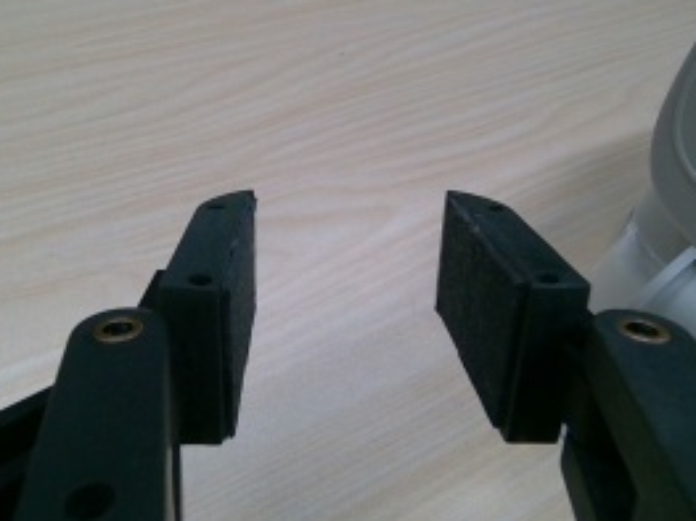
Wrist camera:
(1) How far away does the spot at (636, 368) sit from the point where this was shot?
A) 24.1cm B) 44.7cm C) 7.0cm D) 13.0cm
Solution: C)
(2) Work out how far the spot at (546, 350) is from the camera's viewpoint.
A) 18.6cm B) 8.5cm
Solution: B)
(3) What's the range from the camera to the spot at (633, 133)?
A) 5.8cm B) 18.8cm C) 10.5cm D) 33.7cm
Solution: D)
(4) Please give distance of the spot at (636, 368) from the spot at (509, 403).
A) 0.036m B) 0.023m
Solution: B)
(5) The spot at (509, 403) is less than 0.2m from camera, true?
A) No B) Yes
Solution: B)
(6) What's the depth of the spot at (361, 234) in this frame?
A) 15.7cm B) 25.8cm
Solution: B)
